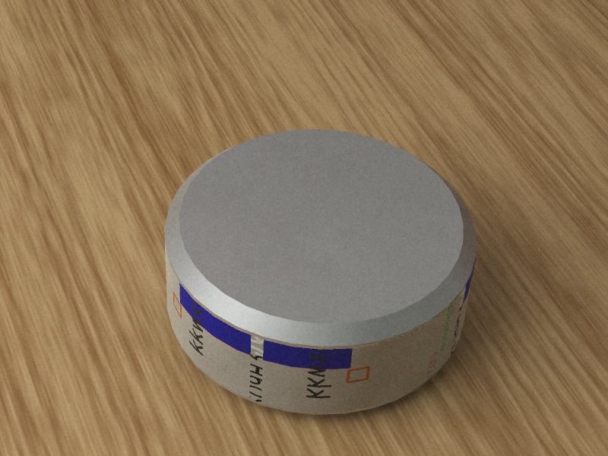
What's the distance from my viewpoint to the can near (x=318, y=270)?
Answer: 341 mm
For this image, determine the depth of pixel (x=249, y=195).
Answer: 361 mm
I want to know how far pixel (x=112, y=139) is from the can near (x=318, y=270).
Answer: 119 mm
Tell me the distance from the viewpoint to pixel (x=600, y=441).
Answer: 349 mm
